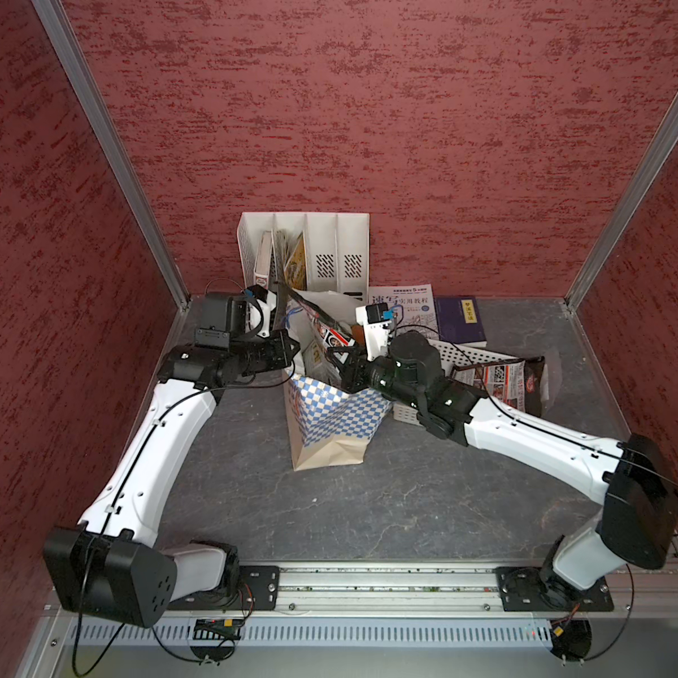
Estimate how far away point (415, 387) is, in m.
0.590
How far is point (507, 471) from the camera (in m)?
0.903
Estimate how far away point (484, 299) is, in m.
1.219
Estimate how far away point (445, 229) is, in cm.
109.3
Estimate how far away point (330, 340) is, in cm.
73.8
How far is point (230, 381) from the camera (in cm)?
55.8
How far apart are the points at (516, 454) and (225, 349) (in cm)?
41.6
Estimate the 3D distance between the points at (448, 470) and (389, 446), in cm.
13.9
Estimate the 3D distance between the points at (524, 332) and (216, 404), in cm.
90.7
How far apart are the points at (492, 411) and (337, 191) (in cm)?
68.4
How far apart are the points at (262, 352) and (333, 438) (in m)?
0.286
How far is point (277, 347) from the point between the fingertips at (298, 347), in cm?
10.7
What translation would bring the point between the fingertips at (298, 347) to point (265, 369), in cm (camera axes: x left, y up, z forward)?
4.0, -3.3, -9.5
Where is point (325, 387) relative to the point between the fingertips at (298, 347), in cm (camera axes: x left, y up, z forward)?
-5.6, -6.7, -7.1
